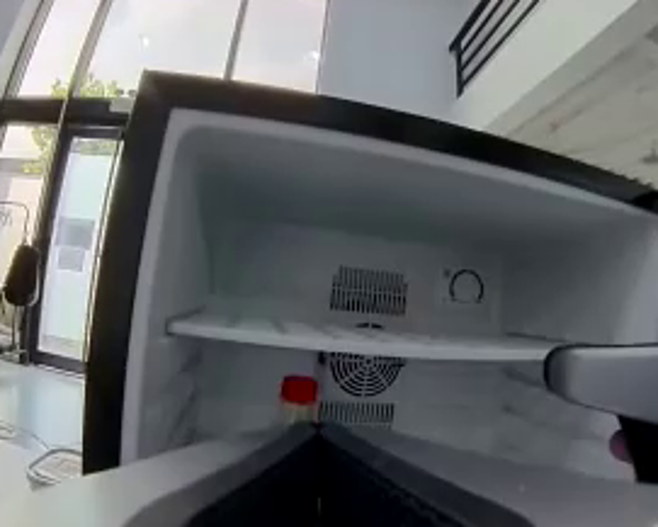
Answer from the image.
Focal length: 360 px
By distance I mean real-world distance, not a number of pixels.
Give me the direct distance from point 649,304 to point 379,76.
308 cm
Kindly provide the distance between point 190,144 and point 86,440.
16 cm
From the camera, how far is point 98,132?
301 cm
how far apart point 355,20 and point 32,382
417 cm
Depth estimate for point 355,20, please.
287 cm
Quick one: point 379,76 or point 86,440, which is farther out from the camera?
point 379,76
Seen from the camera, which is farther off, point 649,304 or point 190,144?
point 649,304
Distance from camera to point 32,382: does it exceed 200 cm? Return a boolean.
true
